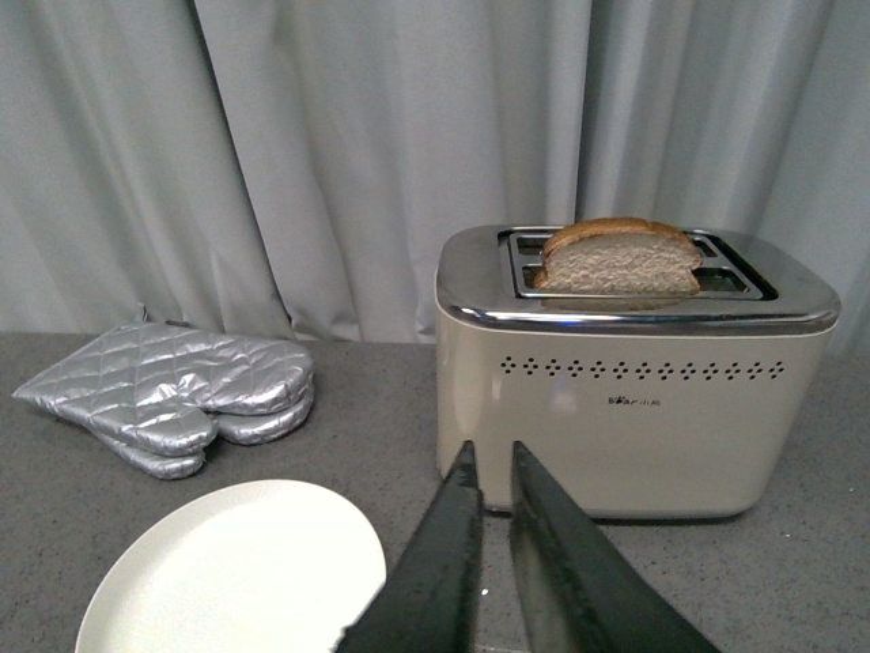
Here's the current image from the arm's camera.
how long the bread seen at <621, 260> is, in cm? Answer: approx. 9.5 cm
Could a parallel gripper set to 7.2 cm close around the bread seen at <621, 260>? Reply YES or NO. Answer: YES
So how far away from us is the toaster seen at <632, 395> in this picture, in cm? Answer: approx. 33.9 cm
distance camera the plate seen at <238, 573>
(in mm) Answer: approx. 378 mm
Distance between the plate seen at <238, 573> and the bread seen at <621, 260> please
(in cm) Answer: approx. 33.4 cm
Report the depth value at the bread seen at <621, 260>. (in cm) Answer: approx. 33.1 cm
